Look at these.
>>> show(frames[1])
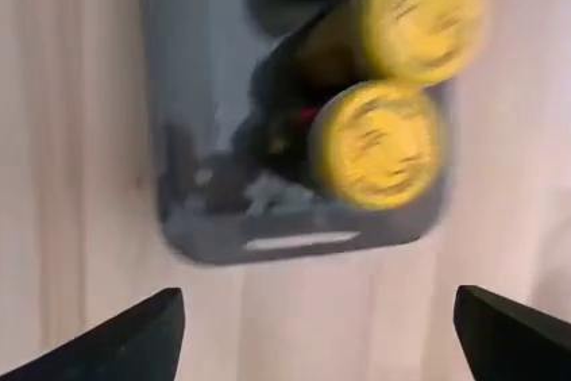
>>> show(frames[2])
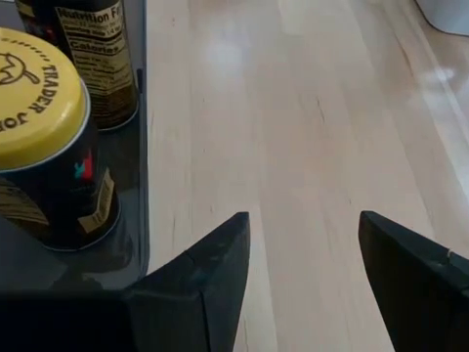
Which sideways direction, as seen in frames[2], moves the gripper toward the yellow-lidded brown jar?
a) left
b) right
a) left
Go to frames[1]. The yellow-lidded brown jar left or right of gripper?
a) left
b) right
b) right
